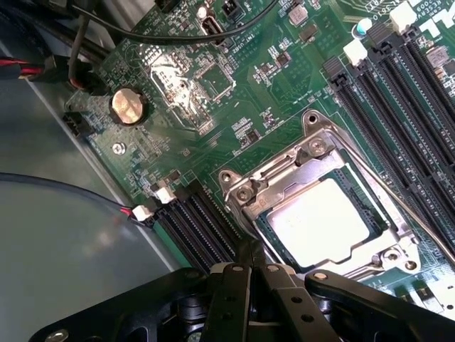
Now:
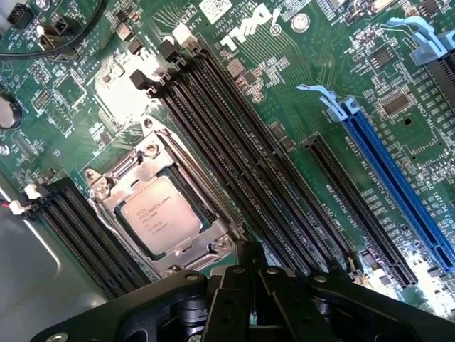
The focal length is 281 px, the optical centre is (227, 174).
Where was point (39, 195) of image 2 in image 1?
[171, 199]
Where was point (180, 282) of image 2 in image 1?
on the gripper
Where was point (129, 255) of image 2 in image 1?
hidden
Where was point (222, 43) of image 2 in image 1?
[422, 28]
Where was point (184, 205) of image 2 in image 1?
[349, 212]
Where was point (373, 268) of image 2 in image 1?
out of view
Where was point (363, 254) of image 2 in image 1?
out of view
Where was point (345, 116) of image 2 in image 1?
out of view
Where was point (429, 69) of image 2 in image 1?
out of view
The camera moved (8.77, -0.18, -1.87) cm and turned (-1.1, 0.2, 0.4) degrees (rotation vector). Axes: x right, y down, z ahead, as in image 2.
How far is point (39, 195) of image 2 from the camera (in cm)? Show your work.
In image 1: (171, 199)
Lens distortion: small
Corrected for the turn = (171, 199) rotated by (1.1, -0.2, -0.4) degrees = (170, 194)
Shift in x = 170 − 39 = 131 px
Pixels from centre = 170 − 227 = -57 px
Depth = (focal length × move right − pixels from centre × move ahead) ÷ shift = (281 × 8.77 − (-57) × (-1.87)) ÷ 131 = (2464.37 − 106.59) ÷ 131 = 2357.78 ÷ 131 = 18.0 cm
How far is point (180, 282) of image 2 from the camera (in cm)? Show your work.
In image 1: it moves with the camera, so can't triangulate
Depth by eye ≈ 10.1 cm
